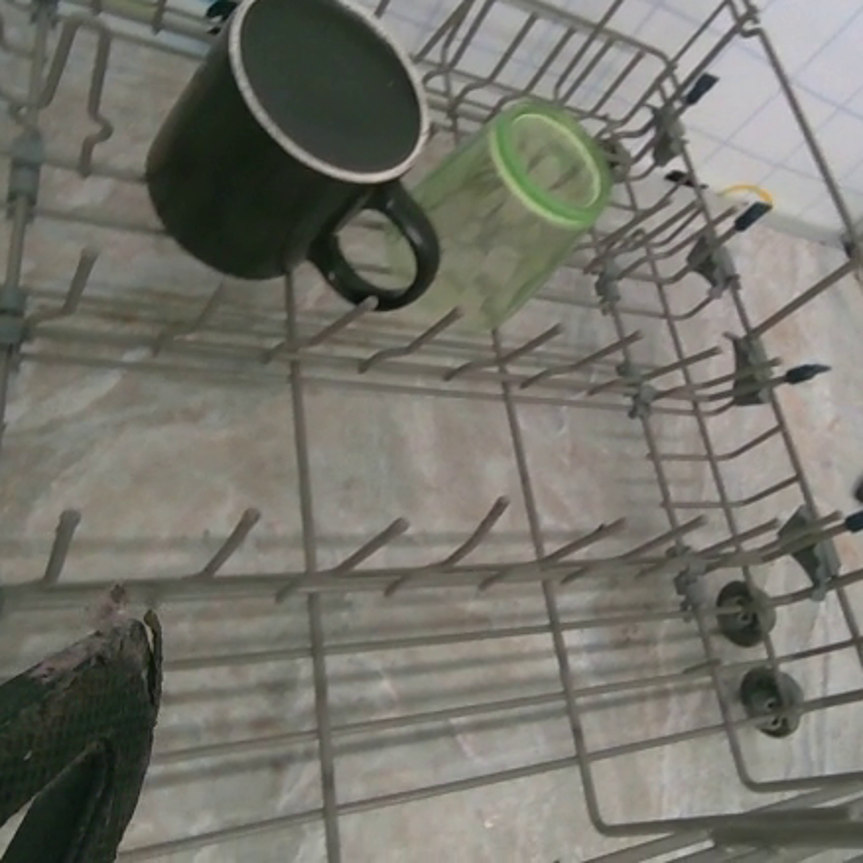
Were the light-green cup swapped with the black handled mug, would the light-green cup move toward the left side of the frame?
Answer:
yes
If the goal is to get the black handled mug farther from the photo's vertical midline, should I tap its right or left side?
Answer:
right
